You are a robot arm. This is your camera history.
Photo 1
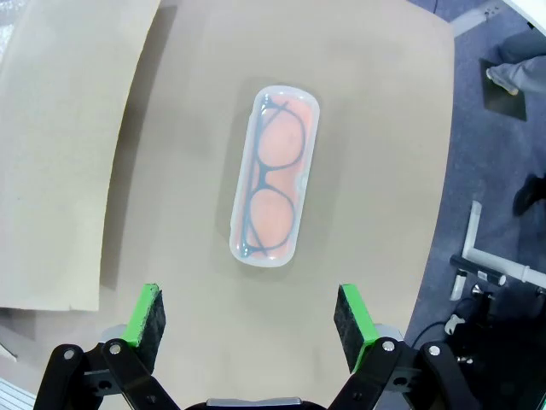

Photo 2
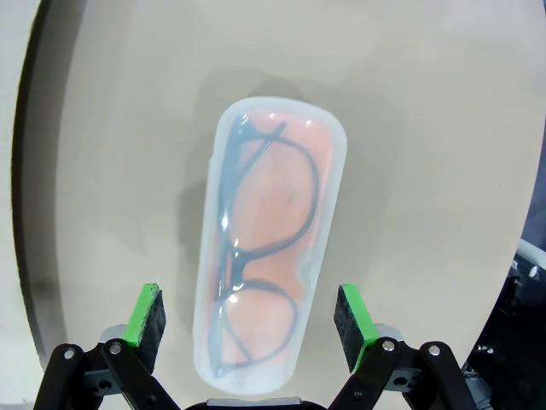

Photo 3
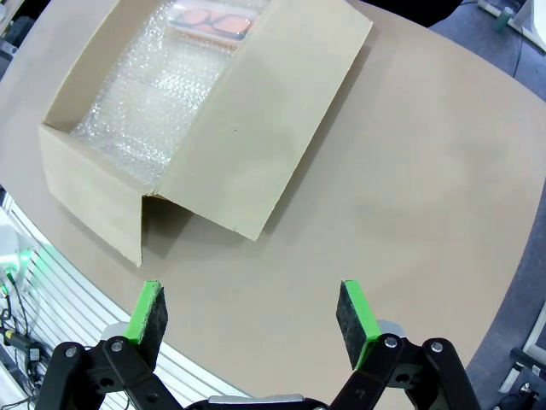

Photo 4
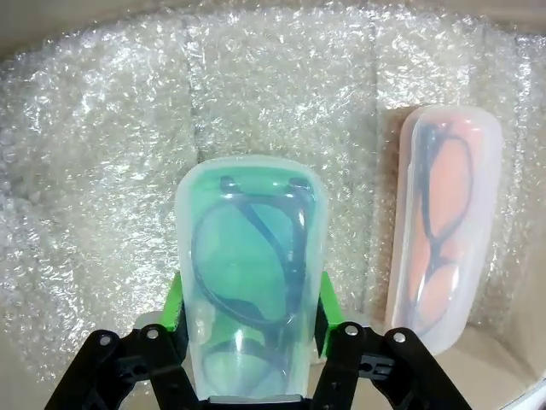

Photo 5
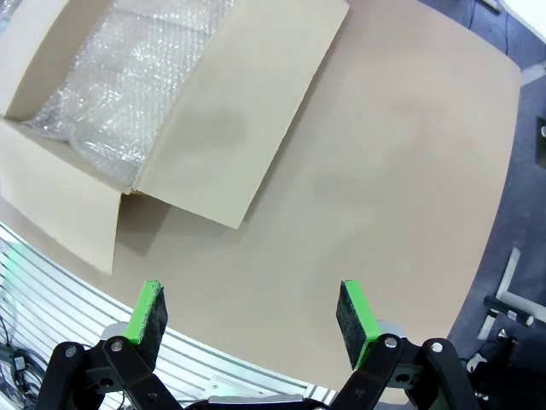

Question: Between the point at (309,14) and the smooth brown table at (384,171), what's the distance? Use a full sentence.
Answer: In the real scene, the point at (309,14) and the smooth brown table at (384,171) are separated by 219 millimetres, point to point.

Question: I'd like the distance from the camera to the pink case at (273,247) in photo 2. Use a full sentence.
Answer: Measured from the camera, the pink case at (273,247) in photo 2 is 173 millimetres away.

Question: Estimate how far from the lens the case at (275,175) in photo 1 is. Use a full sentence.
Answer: The camera's distance to the case at (275,175) in photo 1 comes out to 290 millimetres.

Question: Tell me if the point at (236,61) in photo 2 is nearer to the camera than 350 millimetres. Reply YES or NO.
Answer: YES

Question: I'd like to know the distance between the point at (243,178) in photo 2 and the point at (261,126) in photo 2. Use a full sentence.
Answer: The straight-line distance between the point at (243,178) in photo 2 and the point at (261,126) in photo 2 is 29 millimetres.

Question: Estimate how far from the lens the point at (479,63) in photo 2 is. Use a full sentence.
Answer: From where the picture was taken, the point at (479,63) in photo 2 is about 150 millimetres away.

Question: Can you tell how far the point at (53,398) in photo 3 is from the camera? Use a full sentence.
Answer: The point at (53,398) in photo 3 sits 63 millimetres from the camera.

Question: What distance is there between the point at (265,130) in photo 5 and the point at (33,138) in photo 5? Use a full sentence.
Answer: distance from the point at (265,130) in photo 5 to the point at (33,138) in photo 5 is roughly 299 millimetres

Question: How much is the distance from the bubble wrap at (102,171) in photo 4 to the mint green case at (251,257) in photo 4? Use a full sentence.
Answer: From the bubble wrap at (102,171) in photo 4 to the mint green case at (251,257) in photo 4 it is 89 millimetres.

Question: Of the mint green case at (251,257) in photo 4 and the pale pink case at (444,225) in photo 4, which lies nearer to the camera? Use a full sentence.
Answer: Comparing the mint green case at (251,257) in photo 4 and the pale pink case at (444,225) in photo 4, the smaller distance from the camera belongs to the mint green case.

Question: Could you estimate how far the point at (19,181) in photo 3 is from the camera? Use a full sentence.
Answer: The z-distance from the camera to the point at (19,181) in photo 3 is 490 millimetres.

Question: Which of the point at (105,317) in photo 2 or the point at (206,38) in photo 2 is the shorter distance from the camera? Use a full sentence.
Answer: Between the point at (105,317) in photo 2 and the point at (206,38) in photo 2, the lens is nearest to the point at (206,38) in photo 2.

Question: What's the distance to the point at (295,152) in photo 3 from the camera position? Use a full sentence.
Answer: The point at (295,152) in photo 3 sits 353 millimetres from the camera.

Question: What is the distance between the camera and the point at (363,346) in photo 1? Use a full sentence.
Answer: The scene depth at the point at (363,346) in photo 1 is 100 millimetres.

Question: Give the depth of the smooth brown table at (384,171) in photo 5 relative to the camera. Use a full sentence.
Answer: The camera sees the smooth brown table at (384,171) in photo 5 at a depth of 376 millimetres.

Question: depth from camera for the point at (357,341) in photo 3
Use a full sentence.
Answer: The point at (357,341) in photo 3 has a depth from the camera of 111 millimetres.

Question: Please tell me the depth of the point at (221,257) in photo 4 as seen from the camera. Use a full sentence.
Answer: The point at (221,257) in photo 4 appears at a camera distance of 121 millimetres.

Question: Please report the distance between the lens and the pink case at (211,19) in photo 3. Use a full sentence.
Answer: The distance between the lens and the pink case at (211,19) in photo 3 is 405 millimetres.

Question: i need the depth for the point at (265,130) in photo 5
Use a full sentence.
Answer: The point at (265,130) in photo 5 lies at roughly 338 millimetres from the camera.

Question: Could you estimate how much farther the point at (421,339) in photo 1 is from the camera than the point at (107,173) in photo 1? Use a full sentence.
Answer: How much farther the point at (421,339) in photo 1 is than the point at (107,173) in photo 1 from the camera: 1040 millimetres.

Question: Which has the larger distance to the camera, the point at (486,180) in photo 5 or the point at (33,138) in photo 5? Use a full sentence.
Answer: Between the point at (486,180) in photo 5 and the point at (33,138) in photo 5, the more distant from the lens is the point at (486,180) in photo 5.

